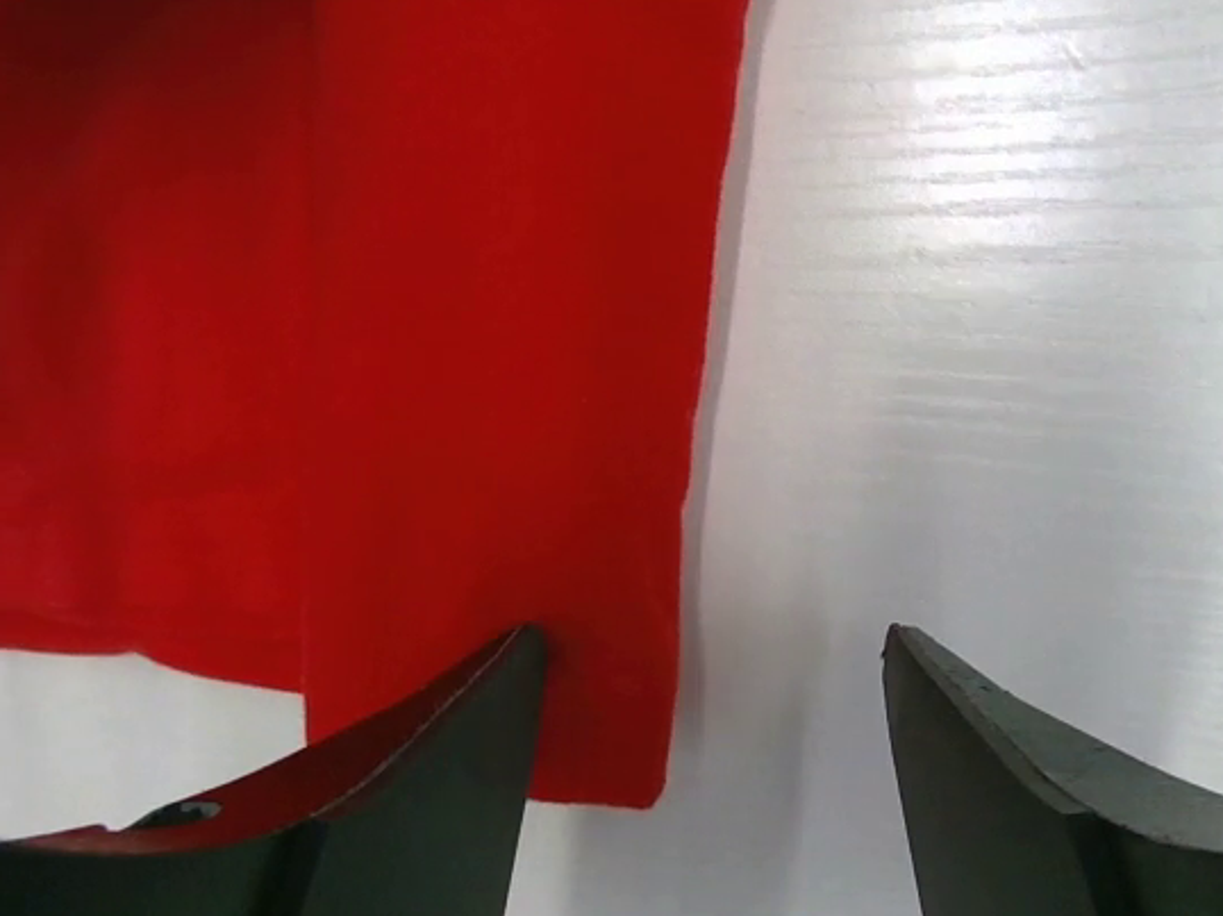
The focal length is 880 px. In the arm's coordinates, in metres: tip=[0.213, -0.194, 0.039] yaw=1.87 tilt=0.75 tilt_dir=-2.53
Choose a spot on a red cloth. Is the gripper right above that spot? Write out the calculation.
Red cloth: pixel (348, 255)
Where the gripper would land: (744, 615)
Error right in the image ≈ -0.070 m
Error up in the image ≈ 0.068 m
Image right, in the arm's axes = (cos(yaw), sin(yaw)) = (cos(1.87), sin(1.87)) = (-0.295, 0.956)
Image up, in the arm's axes = (-sin(yaw), cos(yaw)) = (-0.956, -0.295)
Move = error right * image right + error up * image up = -0.070 * (-0.295, 0.956) + 0.068 * (-0.956, -0.295) = (-0.044, -0.087) m
Target = tip + move = (0.213, -0.194) + (-0.044, -0.087) = (0.169, -0.281) m
Length of the move = sqrt((-0.044)^2 + (-0.087)^2) = 0.097 m
Lined up (within 0.02 m)? 0.097 >= 0.02, so no
